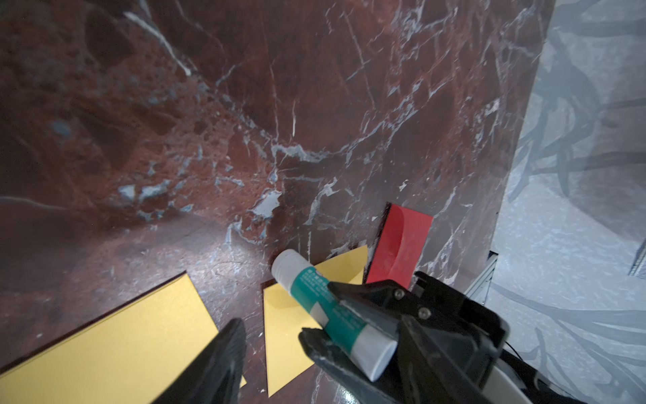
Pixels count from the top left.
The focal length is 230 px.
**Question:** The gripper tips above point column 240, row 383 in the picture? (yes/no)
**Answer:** Yes.

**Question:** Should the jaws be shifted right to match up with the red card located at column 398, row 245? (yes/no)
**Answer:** Yes.

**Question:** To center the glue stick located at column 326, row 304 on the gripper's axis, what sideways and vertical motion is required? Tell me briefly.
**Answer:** Move 0.3 centimeters to the right and 2.1 centimeters down.

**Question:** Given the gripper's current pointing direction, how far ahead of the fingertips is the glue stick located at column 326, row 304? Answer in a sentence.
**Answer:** The approach-axis offset between the TCP and the glue stick located at column 326, row 304 is 2.9 centimeters.

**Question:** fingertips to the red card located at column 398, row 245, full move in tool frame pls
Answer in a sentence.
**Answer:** It's 8.8 centimeters to the right, 7.1 centimeters down and 14.7 centimeters forward in the gripper's frame.

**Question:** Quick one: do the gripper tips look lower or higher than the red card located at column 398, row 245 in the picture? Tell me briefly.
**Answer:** In the picture, the gripper tips appear lower than the red card located at column 398, row 245.

